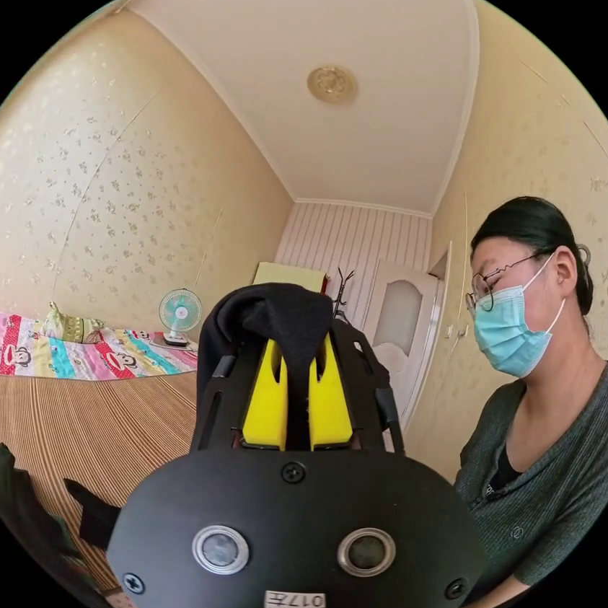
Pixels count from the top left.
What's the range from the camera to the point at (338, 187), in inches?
Approximately 115.5 inches.

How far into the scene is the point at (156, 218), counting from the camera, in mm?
Approximately 1449 millimetres.

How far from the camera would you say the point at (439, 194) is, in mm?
Approximately 2253 millimetres.

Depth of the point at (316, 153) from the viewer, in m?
Approximately 2.349 metres.

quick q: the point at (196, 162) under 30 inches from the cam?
No.

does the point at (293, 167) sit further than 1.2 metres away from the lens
Yes.

